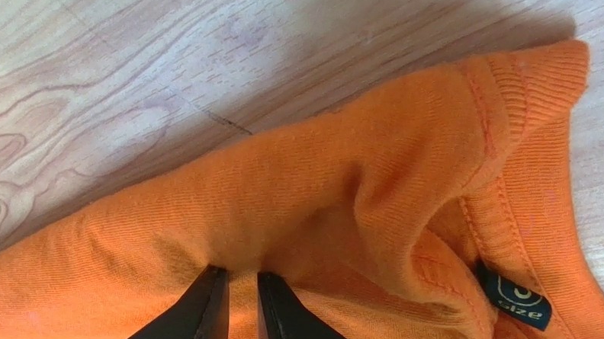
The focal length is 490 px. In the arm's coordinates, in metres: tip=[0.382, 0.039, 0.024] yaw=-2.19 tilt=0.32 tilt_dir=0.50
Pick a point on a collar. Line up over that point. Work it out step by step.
Collar: pixel (528, 152)
Where the gripper would land: (240, 275)
Gap right in the image ≈ 0.063 m
Gap up in the image ≈ 0.052 m
Image right, in the arm's axes = (cos(yaw), sin(yaw)) = (cos(-2.19), sin(-2.19)) = (-0.580, -0.814)
Image up, in the arm's axes = (-sin(yaw), cos(yaw)) = (0.814, -0.580)
Move = gap right × image right + gap up × image up = 0.063 × (-0.580, -0.814) + 0.052 × (0.814, -0.580) = (0.006, -0.081) m
Target = tip + move = (0.382, 0.039) + (0.006, -0.081) = (0.388, -0.042) m
Length of the move = √(0.006² + (-0.081)²) = 0.081 m
Already lined up (within 0.02 m)? 0.081 ≥ 0.02, so no
